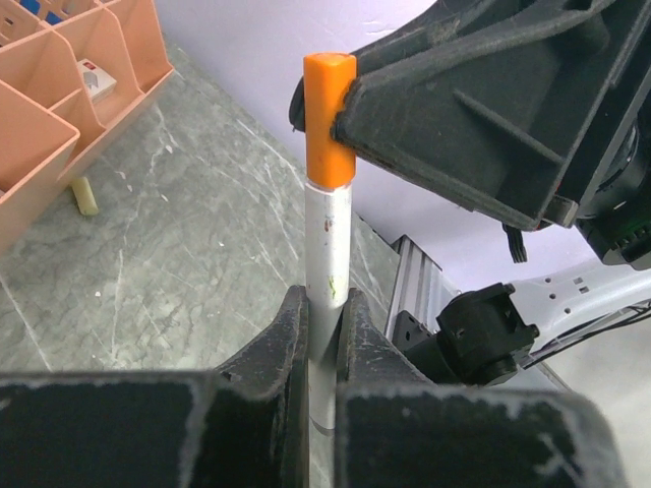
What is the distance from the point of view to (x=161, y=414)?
33 mm

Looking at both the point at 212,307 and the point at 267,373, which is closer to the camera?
the point at 267,373

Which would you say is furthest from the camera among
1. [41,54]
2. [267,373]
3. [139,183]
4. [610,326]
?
[610,326]

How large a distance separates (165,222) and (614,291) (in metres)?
0.42

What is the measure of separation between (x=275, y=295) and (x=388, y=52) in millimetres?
347

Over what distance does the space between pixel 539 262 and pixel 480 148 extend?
2.161 ft

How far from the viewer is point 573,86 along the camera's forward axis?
0.428 feet

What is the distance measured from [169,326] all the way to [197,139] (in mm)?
252

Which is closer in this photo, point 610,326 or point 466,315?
point 466,315

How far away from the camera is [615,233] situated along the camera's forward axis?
9.63 inches

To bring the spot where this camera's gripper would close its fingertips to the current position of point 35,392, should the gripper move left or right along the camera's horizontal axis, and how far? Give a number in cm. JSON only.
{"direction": "left", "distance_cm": 2.6}

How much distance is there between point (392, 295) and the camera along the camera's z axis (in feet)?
1.95

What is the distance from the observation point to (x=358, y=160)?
692 mm

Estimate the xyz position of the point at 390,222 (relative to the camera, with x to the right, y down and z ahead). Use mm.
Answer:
(109, -37, 732)

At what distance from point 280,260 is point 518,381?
0.48 meters

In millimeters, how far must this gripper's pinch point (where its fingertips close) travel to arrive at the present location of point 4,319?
231

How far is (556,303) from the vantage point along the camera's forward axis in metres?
0.40

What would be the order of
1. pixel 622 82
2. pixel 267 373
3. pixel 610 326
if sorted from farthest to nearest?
pixel 610 326
pixel 622 82
pixel 267 373

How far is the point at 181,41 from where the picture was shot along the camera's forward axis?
0.67 m

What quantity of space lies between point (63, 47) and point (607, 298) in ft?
1.63

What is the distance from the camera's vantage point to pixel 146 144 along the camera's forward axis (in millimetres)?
450

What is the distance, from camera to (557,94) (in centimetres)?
13.1

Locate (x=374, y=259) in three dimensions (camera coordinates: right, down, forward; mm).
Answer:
(71, 22, 622)

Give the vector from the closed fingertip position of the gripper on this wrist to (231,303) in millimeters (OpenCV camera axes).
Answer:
(-86, 35, 247)

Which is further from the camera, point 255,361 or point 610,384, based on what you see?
point 610,384

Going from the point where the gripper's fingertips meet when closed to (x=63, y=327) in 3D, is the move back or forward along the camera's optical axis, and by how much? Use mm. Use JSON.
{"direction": "forward", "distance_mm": 141}

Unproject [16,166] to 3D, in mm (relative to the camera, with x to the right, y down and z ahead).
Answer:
(-200, -51, 296)
